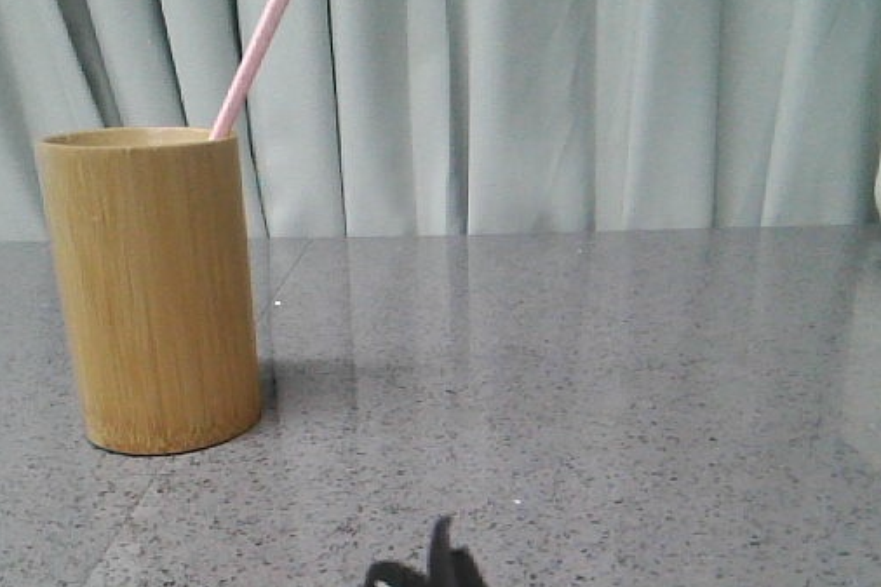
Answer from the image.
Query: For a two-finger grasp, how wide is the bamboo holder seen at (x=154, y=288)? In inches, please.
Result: Close to 3.1 in.
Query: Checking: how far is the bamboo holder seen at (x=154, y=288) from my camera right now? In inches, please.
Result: The bamboo holder seen at (x=154, y=288) sits about 13.6 in away.
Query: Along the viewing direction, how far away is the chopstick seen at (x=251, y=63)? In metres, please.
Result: Approximately 0.367 m.
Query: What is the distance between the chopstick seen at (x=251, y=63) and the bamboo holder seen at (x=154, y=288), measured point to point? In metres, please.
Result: Just about 0.107 m.
